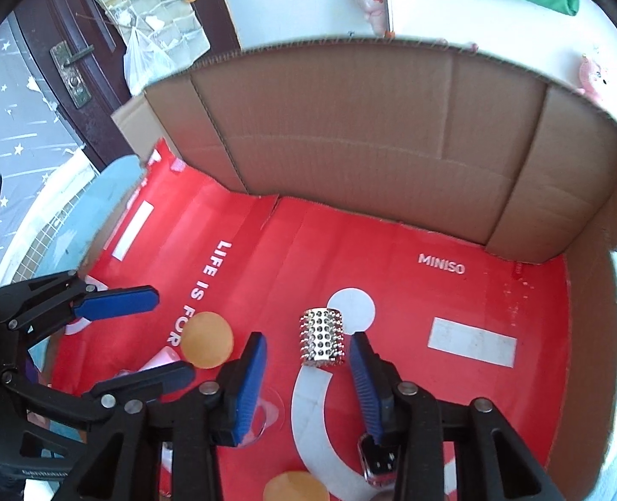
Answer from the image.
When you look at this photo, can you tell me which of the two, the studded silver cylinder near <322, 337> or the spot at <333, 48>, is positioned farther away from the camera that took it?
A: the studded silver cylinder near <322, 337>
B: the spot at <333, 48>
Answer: A: the studded silver cylinder near <322, 337>
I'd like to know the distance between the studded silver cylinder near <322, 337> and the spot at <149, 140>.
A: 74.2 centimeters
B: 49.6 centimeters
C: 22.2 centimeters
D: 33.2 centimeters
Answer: C: 22.2 centimeters
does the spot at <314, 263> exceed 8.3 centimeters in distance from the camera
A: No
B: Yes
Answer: B: Yes
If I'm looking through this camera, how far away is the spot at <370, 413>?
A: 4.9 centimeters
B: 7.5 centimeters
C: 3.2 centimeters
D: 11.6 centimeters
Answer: B: 7.5 centimeters
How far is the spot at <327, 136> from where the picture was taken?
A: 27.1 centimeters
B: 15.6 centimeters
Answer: B: 15.6 centimeters
